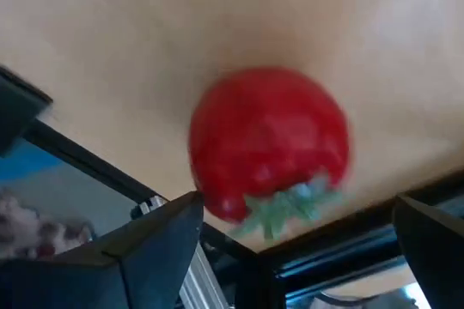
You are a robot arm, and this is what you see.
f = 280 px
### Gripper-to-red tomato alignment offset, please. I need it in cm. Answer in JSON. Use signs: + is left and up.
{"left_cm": 1, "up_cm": 3}

